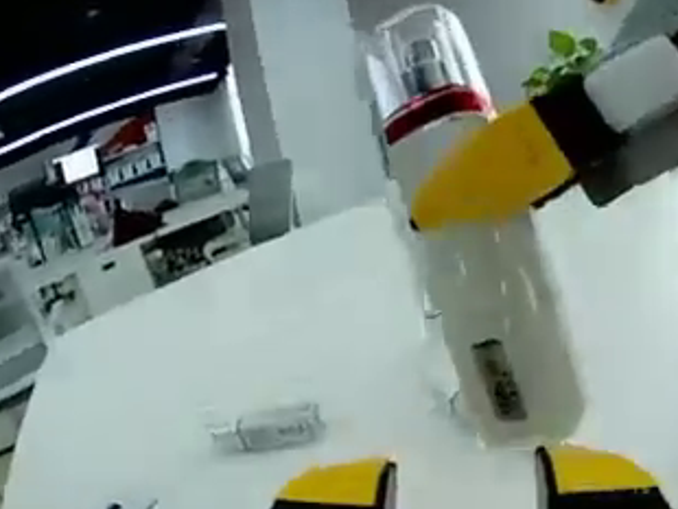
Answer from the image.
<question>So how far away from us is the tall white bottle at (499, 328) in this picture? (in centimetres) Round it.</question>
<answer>approx. 14 centimetres</answer>
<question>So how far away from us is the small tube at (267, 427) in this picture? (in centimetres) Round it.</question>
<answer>approx. 40 centimetres</answer>
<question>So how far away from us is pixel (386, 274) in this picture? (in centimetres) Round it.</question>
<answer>approx. 76 centimetres</answer>
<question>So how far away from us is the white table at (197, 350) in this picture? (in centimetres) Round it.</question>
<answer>approx. 69 centimetres</answer>
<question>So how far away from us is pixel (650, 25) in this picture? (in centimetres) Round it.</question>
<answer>approx. 14 centimetres</answer>
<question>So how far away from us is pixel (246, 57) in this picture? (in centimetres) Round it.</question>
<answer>approx. 306 centimetres</answer>
